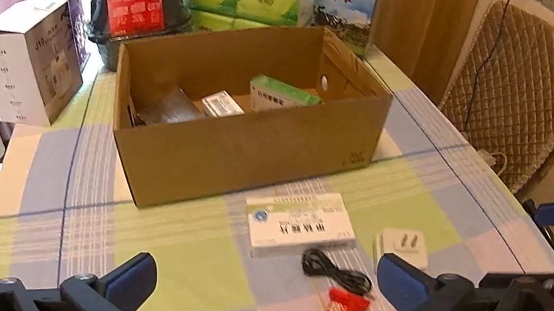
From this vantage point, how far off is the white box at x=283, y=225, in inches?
15.8
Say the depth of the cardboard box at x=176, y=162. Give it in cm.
38.7
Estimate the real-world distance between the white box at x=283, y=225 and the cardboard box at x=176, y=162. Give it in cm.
14.2
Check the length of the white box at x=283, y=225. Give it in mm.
121
